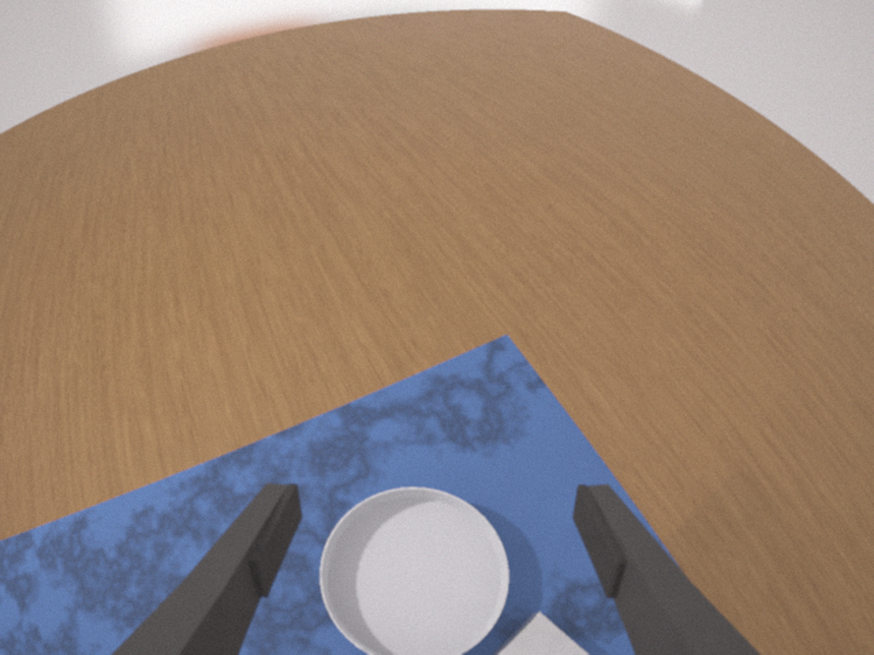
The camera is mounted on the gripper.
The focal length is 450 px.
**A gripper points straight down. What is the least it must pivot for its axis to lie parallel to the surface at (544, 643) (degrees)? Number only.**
90

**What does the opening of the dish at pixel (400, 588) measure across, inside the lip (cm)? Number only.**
12.1

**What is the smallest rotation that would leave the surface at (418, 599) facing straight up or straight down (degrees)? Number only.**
0

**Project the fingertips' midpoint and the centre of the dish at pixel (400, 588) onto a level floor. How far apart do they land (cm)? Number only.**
0.5

